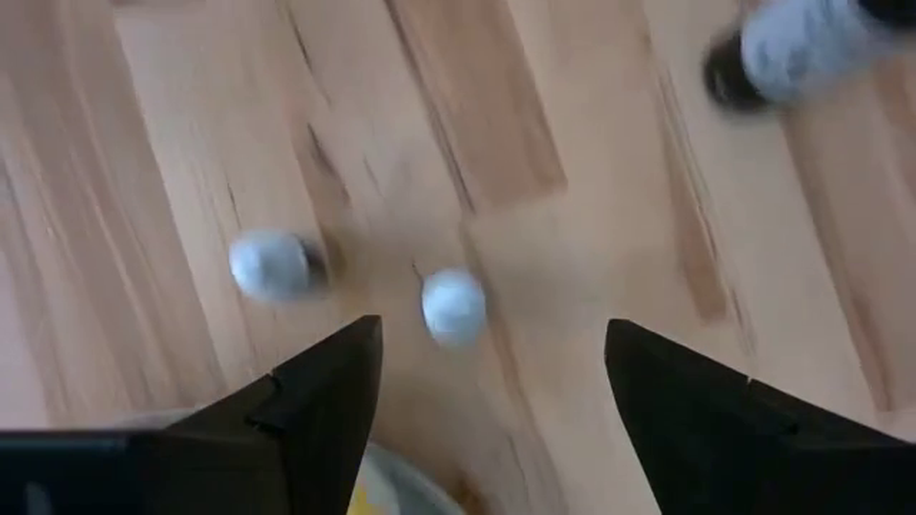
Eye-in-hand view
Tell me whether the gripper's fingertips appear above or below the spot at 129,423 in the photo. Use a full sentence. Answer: In the photo, the gripper's fingertips are above the spot at 129,423.
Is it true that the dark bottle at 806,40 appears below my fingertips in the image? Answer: No.
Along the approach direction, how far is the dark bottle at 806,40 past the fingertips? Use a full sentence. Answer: Along where the gripper points, the separation between its tips and the dark bottle at 806,40 is 48 millimetres.
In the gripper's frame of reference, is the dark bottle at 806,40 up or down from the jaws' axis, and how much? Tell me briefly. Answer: You'd move 70 millimetres up.
